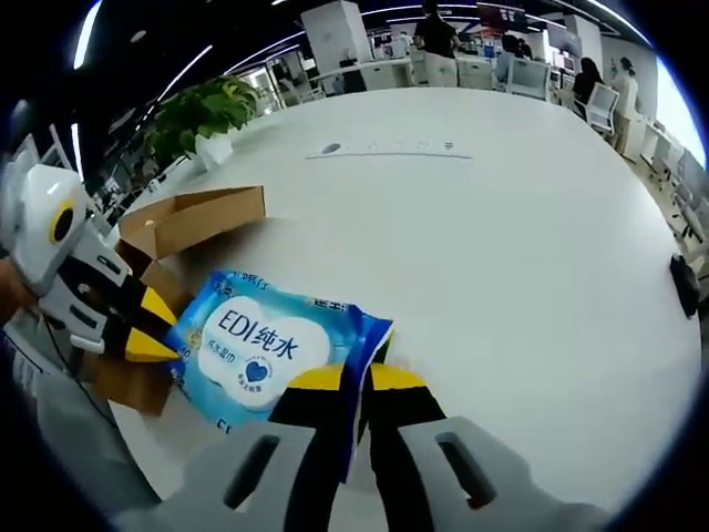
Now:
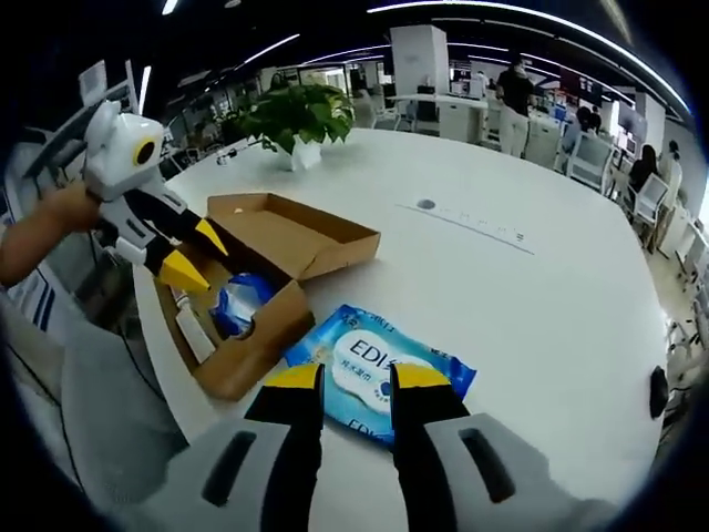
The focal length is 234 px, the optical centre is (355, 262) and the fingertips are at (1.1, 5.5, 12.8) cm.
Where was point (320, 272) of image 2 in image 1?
[186, 245]
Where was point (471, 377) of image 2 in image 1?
[383, 331]
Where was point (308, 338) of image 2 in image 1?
[180, 322]
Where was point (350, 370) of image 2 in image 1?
[215, 352]
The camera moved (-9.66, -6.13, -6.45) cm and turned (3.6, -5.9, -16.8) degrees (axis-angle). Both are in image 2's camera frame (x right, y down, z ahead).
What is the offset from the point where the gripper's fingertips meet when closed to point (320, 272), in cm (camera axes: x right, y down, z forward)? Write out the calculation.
Match in image 1: (186, 245)
Lens distortion: too large to triangulate
Estimated depth ≈ 25.9 cm
Right of the camera = (x − centre x) × depth ÷ focal length = (320 − 355) × 25.9 ÷ 234 = -3.9 cm
Down from the camera = (y − centre y) × depth ÷ focal length = (272 − 262) × 25.9 ÷ 234 = 1.1 cm
From the fingertips = (right, down, depth) − fingertips = (-3.9, 1.1, 25.9) − (1.1, 5.5, 12.8) = (-5.0, -4.4, 13.1) cm
If I closed now, would that point be between the fingertips? no
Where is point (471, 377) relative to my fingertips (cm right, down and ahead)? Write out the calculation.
Match in image 1: (383, 331)
Lens distortion: too large to triangulate
Estimated depth ≈ 18.5 cm
Right of the camera ≈ 11.1 cm
Down from the camera ≈ 11.1 cm
From the fingertips = (right, down, depth) − fingertips = (11.1, 11.1, 18.5) − (1.1, 5.5, 12.8) = (10.0, 5.6, 5.7) cm
If I closed now, would that point be between the fingertips? no
